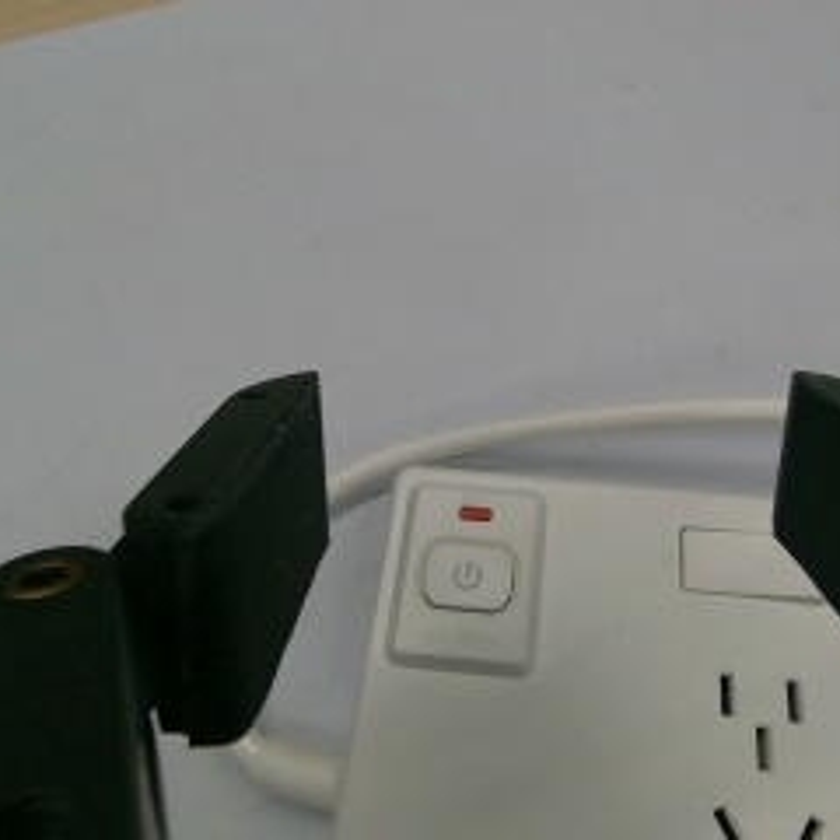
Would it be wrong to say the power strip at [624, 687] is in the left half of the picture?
Yes.

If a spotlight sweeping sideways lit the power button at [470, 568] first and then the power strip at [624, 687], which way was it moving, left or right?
Right.

